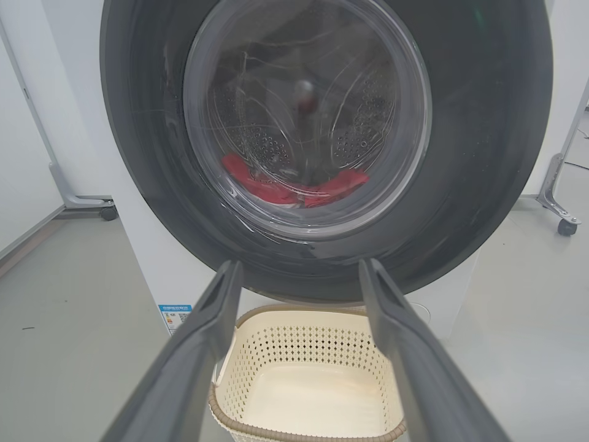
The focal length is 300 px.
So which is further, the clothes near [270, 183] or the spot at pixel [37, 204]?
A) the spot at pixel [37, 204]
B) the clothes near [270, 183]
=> A
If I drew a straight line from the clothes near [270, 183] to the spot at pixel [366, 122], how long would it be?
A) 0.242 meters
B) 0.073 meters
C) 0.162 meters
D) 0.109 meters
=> C
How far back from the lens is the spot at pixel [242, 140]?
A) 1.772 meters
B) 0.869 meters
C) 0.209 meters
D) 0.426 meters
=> D
